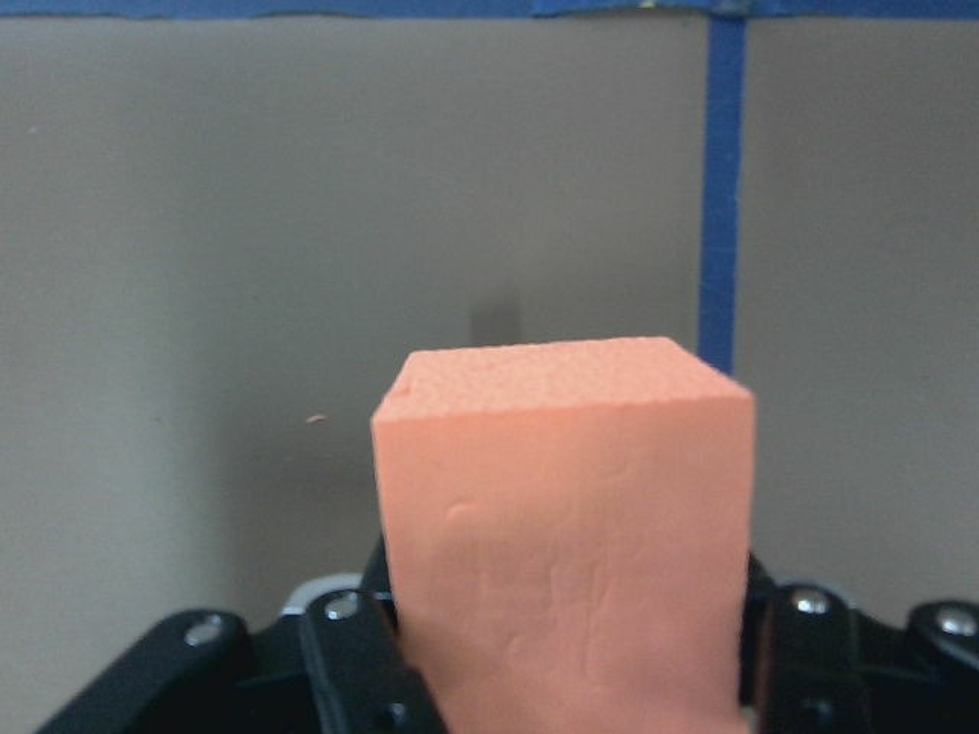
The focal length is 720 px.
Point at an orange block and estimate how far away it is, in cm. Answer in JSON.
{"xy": [566, 482], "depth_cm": 11.4}
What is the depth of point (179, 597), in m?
0.207
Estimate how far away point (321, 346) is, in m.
0.196
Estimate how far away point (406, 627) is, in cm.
10.4
